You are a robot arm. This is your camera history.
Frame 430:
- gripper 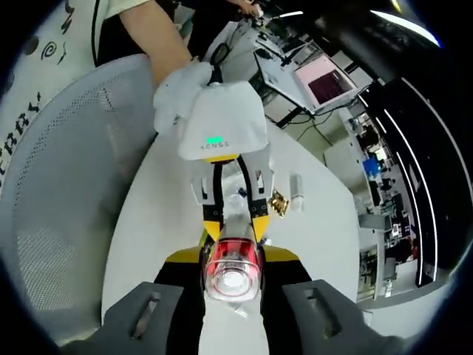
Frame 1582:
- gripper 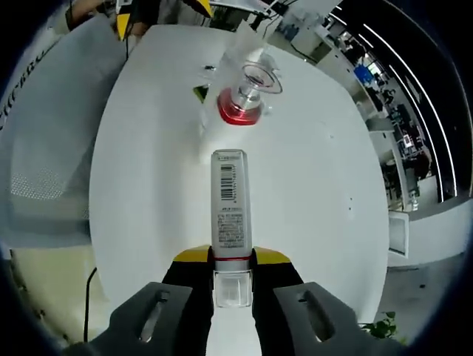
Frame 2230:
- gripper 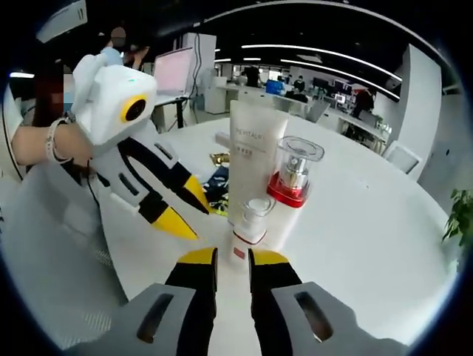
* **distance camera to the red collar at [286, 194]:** 128mm.
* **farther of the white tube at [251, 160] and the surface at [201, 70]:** The surface at [201, 70].
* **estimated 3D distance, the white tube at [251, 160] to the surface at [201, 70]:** 4244mm.
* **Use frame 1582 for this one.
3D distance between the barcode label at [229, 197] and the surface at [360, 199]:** 540mm.
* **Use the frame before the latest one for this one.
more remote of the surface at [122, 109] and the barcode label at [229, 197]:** The surface at [122, 109].
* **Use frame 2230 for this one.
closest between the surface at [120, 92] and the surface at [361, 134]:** The surface at [120, 92].
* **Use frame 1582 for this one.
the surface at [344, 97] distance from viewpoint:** 655mm.
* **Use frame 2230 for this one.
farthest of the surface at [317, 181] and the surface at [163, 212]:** The surface at [317, 181].
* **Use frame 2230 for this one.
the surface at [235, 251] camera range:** 160mm.
